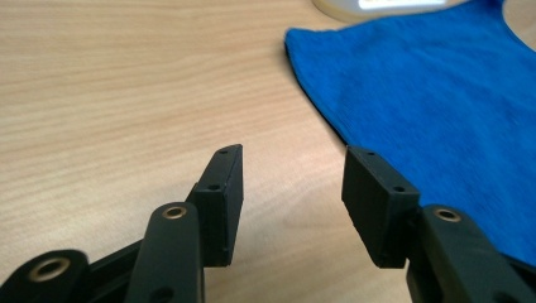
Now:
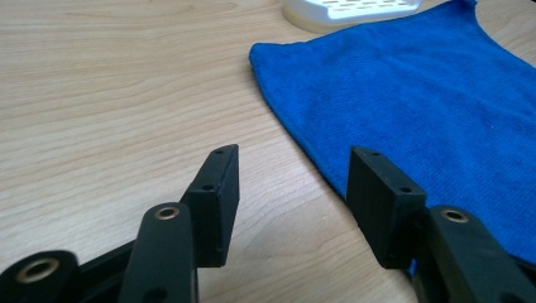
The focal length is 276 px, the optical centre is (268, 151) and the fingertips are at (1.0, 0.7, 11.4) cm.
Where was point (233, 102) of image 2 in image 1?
[268, 83]
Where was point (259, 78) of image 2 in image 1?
[293, 62]
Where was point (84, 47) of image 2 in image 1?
[125, 22]
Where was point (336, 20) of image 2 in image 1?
[366, 10]
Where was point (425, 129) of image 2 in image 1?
[451, 120]
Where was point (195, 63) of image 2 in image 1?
[231, 44]
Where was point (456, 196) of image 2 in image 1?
[483, 185]
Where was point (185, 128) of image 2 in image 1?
[224, 104]
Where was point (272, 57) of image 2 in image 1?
[305, 42]
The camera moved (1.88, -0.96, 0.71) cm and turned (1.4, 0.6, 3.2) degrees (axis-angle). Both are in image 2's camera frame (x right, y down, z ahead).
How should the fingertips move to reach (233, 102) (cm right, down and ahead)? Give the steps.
Match in image 1: (268, 83)
Lens distortion: small
Corrected for the turn = (268, 83) rotated by (-1.4, -0.6, -3.2) degrees = (262, 90)
Disparity in x = 262 − 233 = 29 px
Pixels from centre = 262 − 268 = -6 px
Depth = (focal length × move right − pixels from centre × move ahead) ÷ disparity = (276 × 1.88 − (-6) × 0.71) ÷ 29 = (518.88 − (-4.26)) ÷ 29 = 523.14 ÷ 29 = 18.0 cm
Right of the camera = (x − centre x) × depth ÷ focal length = (233 − 268) × 18.0 ÷ 276 = -2.3 cm
Down from the camera = (y − centre y) × depth ÷ focal length = (102 − 151) × 18.0 ÷ 276 = -3.2 cm
From the fingertips = (right, down, depth) − fingertips = (-2.3, -3.2, 18.0) − (1.0, 0.7, 11.4) = (-3.3, -3.9, 6.6) cm
Between the fingers? no
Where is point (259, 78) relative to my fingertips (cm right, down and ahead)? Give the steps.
Match in image 1: (293, 62)
Lens distortion: small
Corrected for the turn = (293, 62) rotated by (-1.4, -0.6, -3.2) degrees = (285, 68)
Disparity in x = 285 − 259 = 26 px
Pixels from centre = 285 − 268 = 17 px
Depth = (focal length × move right − pixels from centre × move ahead) ÷ disparity = (276 × 1.88 − 17 × 0.71) ÷ 26 = (518.88 − 12.07) ÷ 26 = 506.81 ÷ 26 = 19.5 cm
Right of the camera = (x − centre x) × depth ÷ focal length = (259 − 268) × 19.5 ÷ 276 = -0.6 cm
Down from the camera = (y − centre y) × depth ÷ focal length = (78 − 151) × 19.5 ÷ 276 = -5.2 cm
From the fingertips = (right, down, depth) − fingertips = (-0.6, -5.2, 19.5) − (1.0, 0.7, 11.4) = (-1.6, -5.9, 8.1) cm
Between the fingers? no
